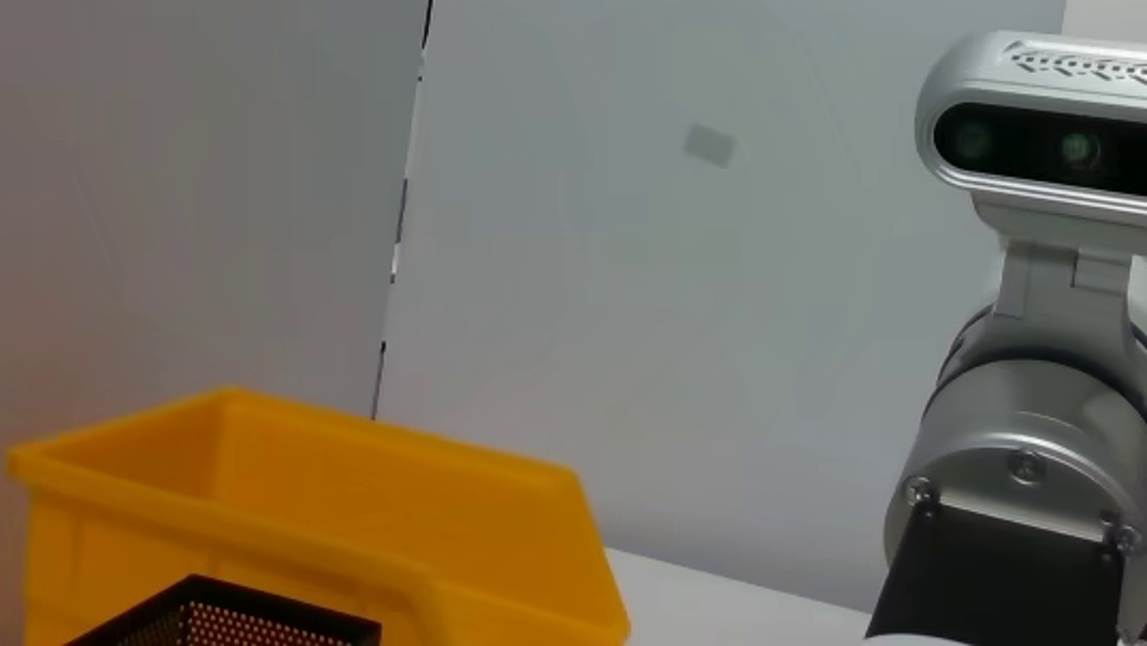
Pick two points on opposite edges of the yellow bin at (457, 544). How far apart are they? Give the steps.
Real size ≈ 22.2 cm
Opposite edges: (30, 518), (591, 518)
Size in pixels = 591 - 30 = 561 px
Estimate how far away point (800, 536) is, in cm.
82.2
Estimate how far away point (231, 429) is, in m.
0.615
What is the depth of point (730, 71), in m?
0.820
